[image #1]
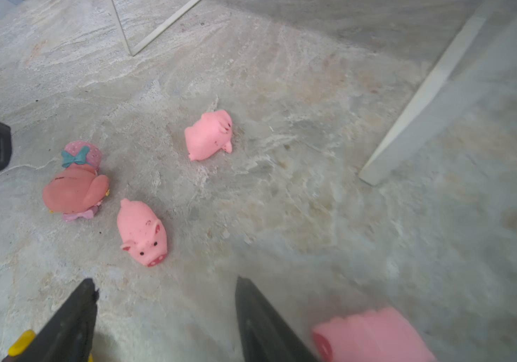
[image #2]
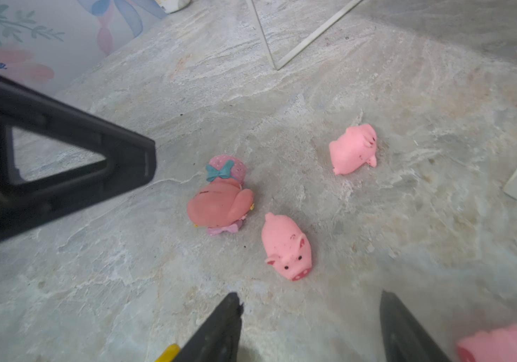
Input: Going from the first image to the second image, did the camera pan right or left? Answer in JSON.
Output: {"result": "left"}
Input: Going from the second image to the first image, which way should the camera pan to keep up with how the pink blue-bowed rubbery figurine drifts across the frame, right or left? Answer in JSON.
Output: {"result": "left"}
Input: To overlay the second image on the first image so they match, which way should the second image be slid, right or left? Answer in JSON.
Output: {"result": "left"}
